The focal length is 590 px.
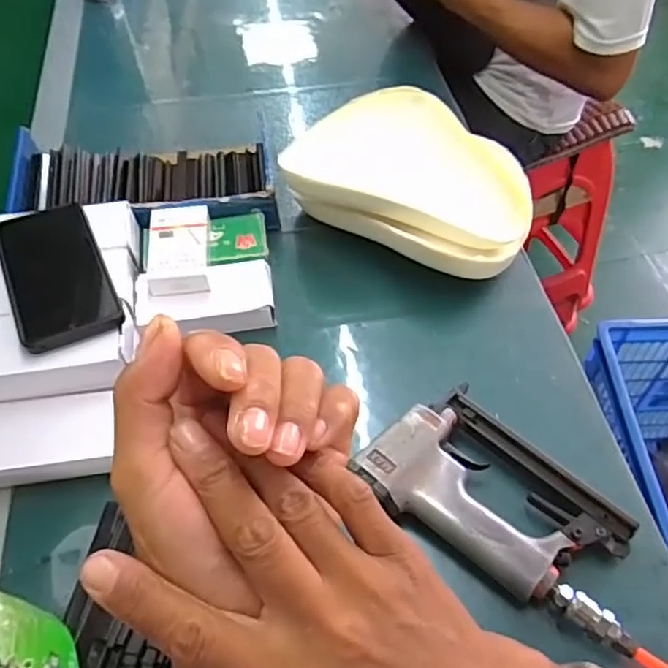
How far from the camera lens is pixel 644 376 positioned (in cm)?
108.4

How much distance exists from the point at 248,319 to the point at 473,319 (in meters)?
0.220

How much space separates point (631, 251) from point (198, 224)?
5.296 ft

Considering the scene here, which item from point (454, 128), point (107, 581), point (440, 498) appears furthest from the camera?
point (454, 128)

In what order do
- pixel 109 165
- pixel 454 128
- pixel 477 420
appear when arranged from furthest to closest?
pixel 109 165 > pixel 454 128 > pixel 477 420

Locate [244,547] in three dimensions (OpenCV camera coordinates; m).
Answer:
(-0.028, 0.069, 0.186)

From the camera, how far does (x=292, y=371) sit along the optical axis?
0.217 m

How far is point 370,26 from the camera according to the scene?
1009 mm

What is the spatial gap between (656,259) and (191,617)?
186.3 cm

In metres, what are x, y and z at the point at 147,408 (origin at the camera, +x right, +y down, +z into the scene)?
(-0.061, 0.026, 0.201)

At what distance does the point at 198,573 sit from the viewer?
0.629ft

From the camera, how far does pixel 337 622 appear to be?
180 millimetres

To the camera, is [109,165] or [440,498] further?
[109,165]

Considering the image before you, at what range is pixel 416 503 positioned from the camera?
0.424 meters

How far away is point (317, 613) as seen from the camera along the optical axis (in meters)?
0.181

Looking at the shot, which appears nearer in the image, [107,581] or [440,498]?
[107,581]

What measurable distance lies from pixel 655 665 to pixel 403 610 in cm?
28.1

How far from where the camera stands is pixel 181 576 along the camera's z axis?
19.0 centimetres

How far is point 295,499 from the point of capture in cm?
19.9

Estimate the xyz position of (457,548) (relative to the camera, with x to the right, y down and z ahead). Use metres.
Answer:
(0.092, 0.160, 0.412)

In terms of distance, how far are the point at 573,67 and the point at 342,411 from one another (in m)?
0.729

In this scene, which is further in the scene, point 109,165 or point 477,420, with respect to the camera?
point 109,165

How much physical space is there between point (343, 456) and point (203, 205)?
1.445 feet
